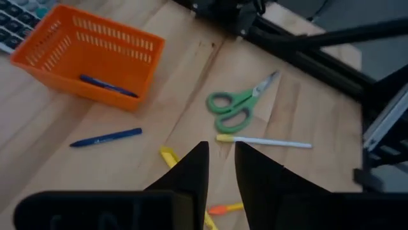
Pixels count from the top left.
How far apart are the jaw tips and the yellow pencil near (169, 155)?
[A] 18.3 centimetres [B] 8.4 centimetres [C] 86.3 centimetres [D] 39.7 centimetres
Answer: A
